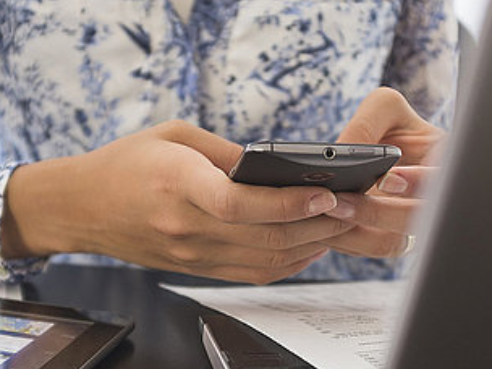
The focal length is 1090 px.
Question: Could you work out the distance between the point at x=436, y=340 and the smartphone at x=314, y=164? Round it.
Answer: ~10 inches

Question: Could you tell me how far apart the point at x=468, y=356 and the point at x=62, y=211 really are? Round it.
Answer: ~19 inches

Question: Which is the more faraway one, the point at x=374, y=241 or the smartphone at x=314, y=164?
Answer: the point at x=374, y=241

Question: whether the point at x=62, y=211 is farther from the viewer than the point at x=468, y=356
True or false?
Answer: true

